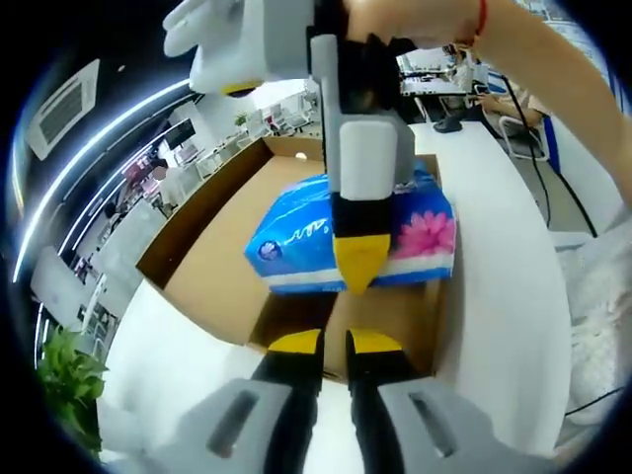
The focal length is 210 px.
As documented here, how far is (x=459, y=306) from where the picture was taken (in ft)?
0.642

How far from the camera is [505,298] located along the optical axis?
0.566 feet

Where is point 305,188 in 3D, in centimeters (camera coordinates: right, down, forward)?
(-2.0, -4.1, 16.0)

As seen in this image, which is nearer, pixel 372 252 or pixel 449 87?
pixel 372 252

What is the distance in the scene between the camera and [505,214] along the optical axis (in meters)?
0.243

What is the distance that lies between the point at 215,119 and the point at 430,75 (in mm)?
5785

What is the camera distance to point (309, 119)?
387.8 centimetres

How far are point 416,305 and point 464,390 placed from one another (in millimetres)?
117

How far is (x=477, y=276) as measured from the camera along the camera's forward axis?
0.684 feet

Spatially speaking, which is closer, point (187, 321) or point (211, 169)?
point (187, 321)

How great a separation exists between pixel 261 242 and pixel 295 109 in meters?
4.450

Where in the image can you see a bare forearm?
(533, 59)

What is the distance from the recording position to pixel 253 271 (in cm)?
20.4

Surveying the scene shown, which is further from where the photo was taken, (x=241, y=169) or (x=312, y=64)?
(x=241, y=169)

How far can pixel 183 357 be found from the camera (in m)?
0.270

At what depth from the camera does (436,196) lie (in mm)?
103

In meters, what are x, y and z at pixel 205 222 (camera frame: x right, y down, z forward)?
(-0.169, -0.024, 0.243)

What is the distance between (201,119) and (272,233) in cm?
671.8
